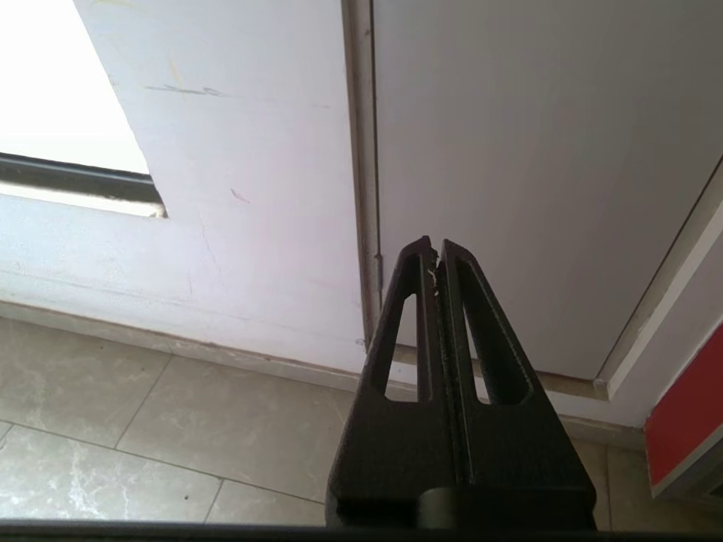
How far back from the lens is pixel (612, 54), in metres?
0.584 metres from the camera.

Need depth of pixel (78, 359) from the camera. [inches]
Its depth is about 54.3 inches.

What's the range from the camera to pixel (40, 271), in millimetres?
I'd say 1267 millimetres.

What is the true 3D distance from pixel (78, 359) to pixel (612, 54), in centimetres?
143.0 centimetres

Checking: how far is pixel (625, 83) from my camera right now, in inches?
Maybe 23.7 inches.

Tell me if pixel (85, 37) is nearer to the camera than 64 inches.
Yes.

